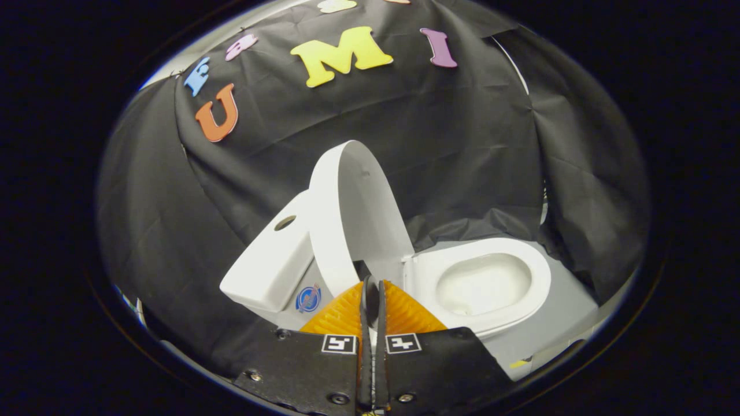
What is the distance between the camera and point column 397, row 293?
The depth is 0.119 m.
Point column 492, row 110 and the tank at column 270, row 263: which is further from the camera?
Farther: point column 492, row 110
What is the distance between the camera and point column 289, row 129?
Close to 0.732 m.
